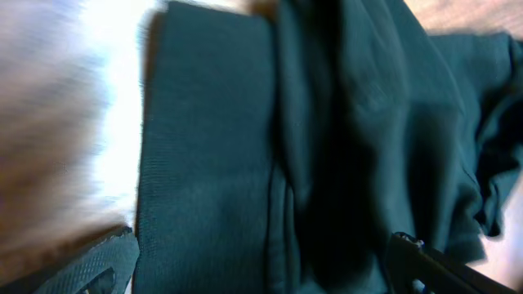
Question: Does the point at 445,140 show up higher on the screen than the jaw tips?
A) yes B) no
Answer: A)

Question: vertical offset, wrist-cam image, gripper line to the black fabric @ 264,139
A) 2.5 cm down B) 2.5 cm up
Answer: B)

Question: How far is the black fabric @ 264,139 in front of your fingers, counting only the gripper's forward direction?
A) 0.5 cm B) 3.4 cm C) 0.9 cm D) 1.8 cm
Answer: B)

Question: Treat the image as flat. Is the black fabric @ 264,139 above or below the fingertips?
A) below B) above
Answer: B)

